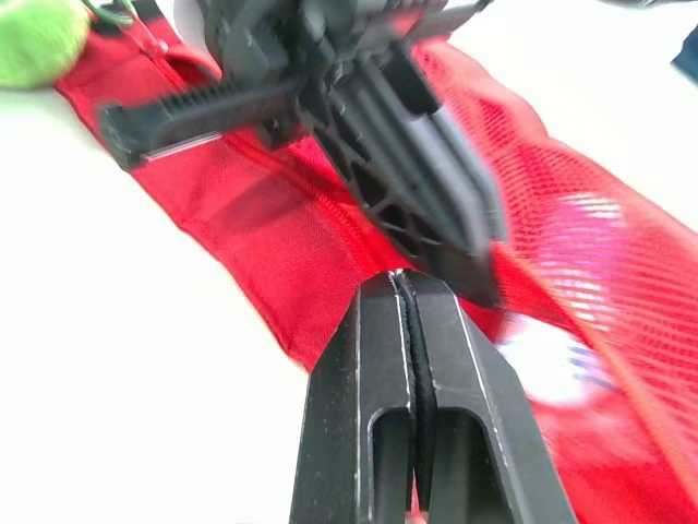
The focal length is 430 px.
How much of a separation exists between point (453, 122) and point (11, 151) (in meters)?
0.16

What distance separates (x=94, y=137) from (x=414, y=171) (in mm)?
139

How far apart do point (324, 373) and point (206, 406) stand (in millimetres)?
75

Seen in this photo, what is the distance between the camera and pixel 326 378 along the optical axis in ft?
0.21

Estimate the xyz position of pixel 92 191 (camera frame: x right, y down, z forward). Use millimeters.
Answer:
(-96, -25, 157)

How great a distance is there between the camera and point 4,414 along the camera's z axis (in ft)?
0.36

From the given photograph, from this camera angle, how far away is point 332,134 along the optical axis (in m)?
0.12

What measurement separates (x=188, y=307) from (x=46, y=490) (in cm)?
5.9

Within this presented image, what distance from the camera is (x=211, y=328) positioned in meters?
0.14

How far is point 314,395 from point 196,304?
0.09 m

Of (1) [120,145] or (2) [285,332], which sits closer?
(1) [120,145]

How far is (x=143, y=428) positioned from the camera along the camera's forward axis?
11.7cm

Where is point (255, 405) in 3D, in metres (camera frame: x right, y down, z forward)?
(-0.029, 0.044, 0.128)

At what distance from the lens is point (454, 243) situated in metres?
0.11

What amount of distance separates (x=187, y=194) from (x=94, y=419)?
0.277ft

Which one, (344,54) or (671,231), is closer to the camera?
(344,54)

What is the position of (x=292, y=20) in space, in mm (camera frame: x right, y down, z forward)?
(-15, -63, 111)

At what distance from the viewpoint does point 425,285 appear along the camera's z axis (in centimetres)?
8.0

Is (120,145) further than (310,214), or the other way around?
(310,214)

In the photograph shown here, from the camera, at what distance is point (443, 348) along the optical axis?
6.5 cm

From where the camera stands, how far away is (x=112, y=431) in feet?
0.38
